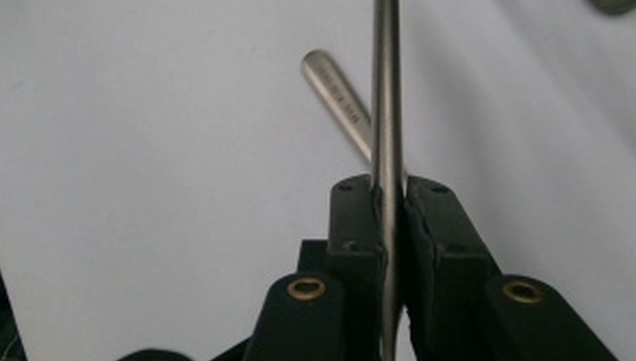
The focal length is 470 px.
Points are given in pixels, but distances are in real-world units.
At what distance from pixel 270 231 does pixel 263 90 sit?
0.059 m

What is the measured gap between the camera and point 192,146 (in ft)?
0.641

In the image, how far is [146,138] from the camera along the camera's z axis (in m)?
0.200

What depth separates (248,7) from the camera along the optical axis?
20.9cm

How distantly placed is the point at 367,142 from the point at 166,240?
0.087m

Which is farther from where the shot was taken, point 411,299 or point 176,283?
point 176,283

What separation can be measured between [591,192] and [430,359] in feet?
0.407

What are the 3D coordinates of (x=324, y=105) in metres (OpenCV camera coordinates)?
(0.003, -0.030, 0.190)

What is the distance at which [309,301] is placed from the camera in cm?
6.8

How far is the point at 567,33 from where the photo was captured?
0.182 m

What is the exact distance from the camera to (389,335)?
8.7 cm

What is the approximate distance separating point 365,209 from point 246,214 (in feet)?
0.338

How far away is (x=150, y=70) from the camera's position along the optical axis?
0.208 meters

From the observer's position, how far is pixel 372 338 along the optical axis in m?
0.076

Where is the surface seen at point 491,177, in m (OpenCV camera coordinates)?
(0.065, -0.001, 0.173)

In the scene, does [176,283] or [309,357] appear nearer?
[309,357]

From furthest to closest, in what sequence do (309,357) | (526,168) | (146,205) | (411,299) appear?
1. (146,205)
2. (526,168)
3. (411,299)
4. (309,357)

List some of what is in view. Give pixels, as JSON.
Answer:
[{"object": "slim metal utensil", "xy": [385, 59]}]
